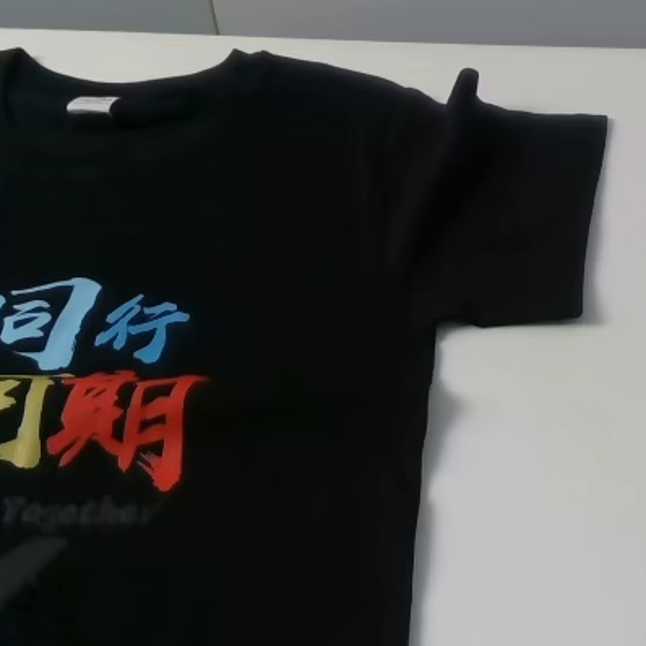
Does the black T-shirt seen at (187,288) sit on the left-hand side of the gripper in this picture? Answer yes or no. Yes.
Going 20 cm along the direction the fingers point: short of the black T-shirt seen at (187,288) still? Answer yes or no. Yes.
